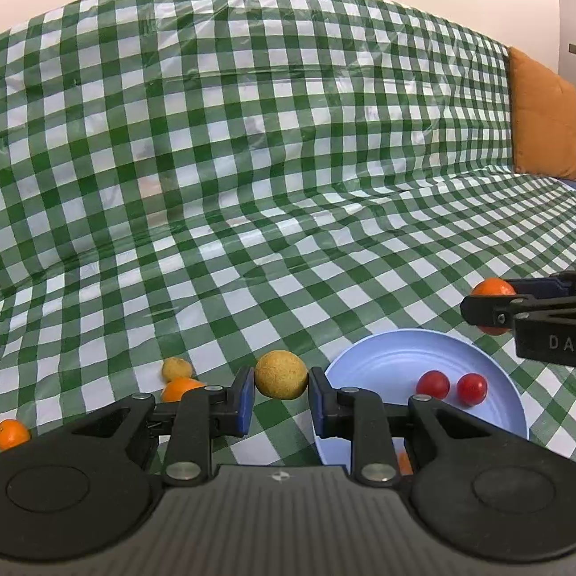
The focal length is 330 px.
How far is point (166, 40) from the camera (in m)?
0.370
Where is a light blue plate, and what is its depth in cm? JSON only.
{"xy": [387, 363], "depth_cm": 31.7}
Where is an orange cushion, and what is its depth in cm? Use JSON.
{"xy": [536, 116], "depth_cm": 72.9}
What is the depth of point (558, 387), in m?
0.271
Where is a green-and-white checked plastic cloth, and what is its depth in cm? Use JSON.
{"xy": [216, 182], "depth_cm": 51.0}
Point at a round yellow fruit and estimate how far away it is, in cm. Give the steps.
Location: (281, 371)
Edge pixels: (280, 350), (280, 399)
Size in the image = 399 - 350 = 49 px
Physical size ≈ 2.3 cm
Depth = focal length * physical size / size in the image = 330 * 2.3 / 49 = 15.5 cm
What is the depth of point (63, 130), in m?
0.355
